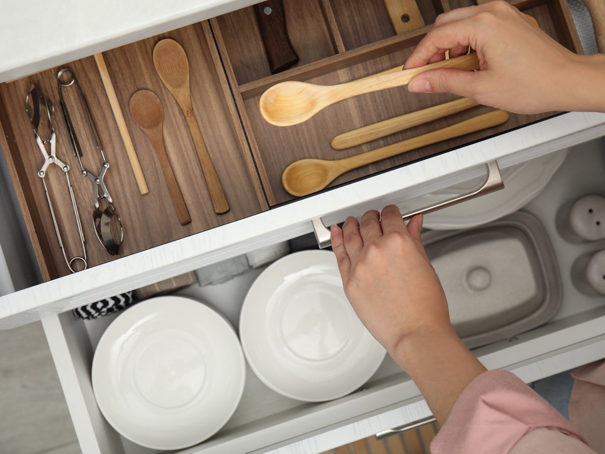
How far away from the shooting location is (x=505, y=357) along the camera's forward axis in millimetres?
708

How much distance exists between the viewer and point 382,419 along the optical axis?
666 mm

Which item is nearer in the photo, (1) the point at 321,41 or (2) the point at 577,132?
(2) the point at 577,132

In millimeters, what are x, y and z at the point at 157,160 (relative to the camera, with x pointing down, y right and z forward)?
(-108, -233, 698)

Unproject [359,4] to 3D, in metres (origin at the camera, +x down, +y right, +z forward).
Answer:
(-0.37, 0.09, 0.71)

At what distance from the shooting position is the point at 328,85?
71cm

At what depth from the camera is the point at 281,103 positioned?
598 millimetres

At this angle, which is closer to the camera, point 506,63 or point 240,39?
point 506,63

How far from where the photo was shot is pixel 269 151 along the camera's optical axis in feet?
2.31

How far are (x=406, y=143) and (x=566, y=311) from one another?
1.65 ft

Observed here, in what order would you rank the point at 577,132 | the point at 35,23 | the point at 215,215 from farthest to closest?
the point at 215,215 > the point at 577,132 > the point at 35,23

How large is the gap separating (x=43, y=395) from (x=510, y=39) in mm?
1356

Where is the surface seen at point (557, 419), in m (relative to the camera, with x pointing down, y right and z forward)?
(0.16, 0.21, 0.36)

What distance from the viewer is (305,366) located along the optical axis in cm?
79

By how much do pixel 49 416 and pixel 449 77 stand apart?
4.29 ft

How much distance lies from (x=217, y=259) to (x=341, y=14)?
1.46 feet

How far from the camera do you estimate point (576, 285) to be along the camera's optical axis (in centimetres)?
87

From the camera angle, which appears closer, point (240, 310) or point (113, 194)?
point (113, 194)

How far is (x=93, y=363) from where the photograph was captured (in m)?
0.77

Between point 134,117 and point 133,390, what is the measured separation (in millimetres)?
479

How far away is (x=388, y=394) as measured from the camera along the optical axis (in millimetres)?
729

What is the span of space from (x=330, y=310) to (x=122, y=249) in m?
0.38

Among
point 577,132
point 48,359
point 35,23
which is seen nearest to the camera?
point 35,23
